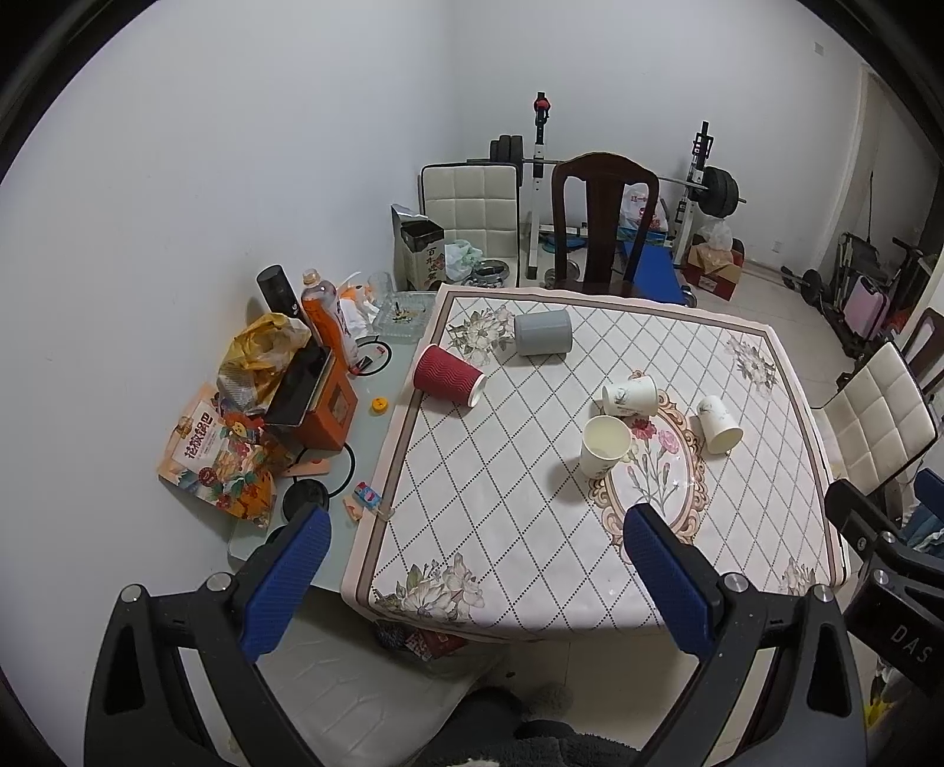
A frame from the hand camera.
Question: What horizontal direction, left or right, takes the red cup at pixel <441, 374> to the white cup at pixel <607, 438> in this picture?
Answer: Right

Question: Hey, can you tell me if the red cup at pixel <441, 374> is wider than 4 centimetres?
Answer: Yes

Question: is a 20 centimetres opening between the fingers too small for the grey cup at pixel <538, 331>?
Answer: No

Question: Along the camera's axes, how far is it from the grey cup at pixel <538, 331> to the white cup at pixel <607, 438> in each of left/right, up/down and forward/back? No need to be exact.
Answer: Right: 7 centimetres / down: 18 centimetres / back: 15 centimetres

